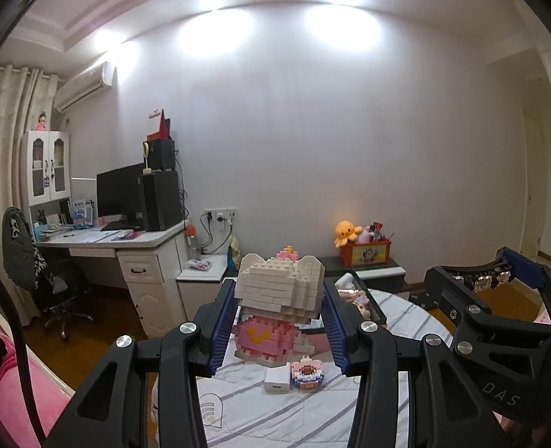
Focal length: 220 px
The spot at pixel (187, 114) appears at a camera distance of 140.1 cm.
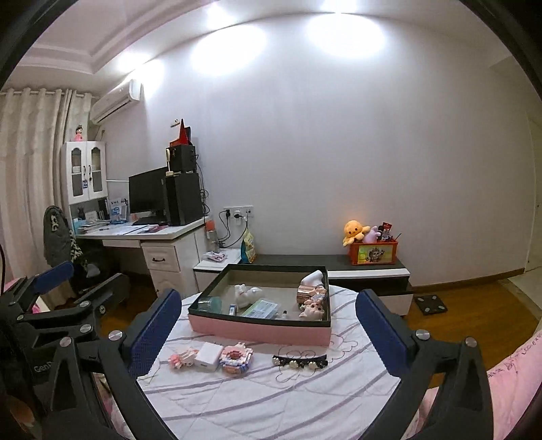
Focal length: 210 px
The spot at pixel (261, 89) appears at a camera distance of 131.8 cm.
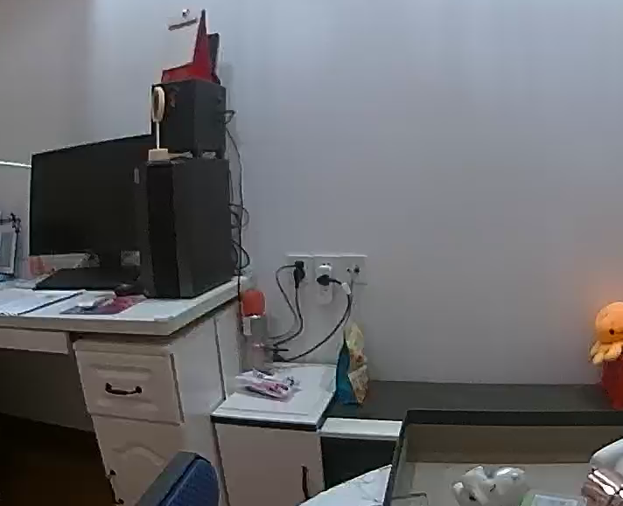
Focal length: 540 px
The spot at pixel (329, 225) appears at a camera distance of 158.9 cm.
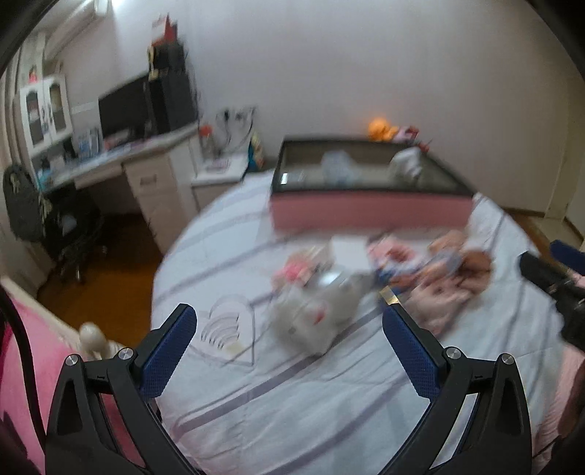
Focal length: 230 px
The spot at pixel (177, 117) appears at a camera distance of 99.8 cm.
